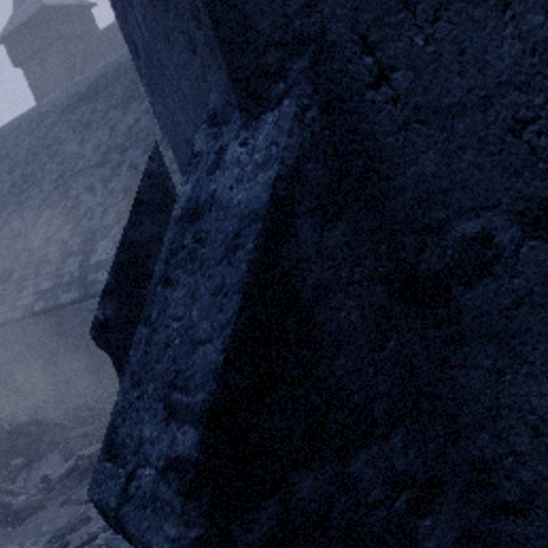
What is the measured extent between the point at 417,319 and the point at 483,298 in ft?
0.70

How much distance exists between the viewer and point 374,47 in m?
2.11

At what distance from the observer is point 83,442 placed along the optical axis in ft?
46.8

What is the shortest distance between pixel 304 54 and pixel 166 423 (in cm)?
120

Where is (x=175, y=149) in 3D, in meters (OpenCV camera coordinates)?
(-0.75, -0.88, 5.00)

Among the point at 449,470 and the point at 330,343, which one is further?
the point at 449,470

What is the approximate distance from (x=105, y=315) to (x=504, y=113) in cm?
401

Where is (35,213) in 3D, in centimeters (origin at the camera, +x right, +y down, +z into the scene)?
(-780, -193, 2121)

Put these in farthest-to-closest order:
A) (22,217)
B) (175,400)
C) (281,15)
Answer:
(22,217)
(281,15)
(175,400)

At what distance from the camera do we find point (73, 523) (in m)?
10.9

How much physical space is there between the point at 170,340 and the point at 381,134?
90 cm

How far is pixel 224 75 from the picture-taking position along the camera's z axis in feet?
7.95

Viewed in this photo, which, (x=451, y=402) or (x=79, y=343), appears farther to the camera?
(x=79, y=343)

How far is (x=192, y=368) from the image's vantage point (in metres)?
2.00

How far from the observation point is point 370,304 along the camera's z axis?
2.23 metres

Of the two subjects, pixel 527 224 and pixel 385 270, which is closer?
pixel 527 224

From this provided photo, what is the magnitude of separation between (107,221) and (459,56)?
1749 centimetres

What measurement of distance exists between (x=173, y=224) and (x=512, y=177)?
44.6 inches

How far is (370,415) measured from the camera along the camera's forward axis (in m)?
2.19

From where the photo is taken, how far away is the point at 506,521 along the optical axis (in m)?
2.44

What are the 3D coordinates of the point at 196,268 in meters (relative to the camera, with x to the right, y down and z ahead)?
(-0.27, -0.01, 2.23)

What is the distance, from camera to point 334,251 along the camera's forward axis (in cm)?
215

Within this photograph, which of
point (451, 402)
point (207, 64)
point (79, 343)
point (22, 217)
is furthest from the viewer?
point (22, 217)
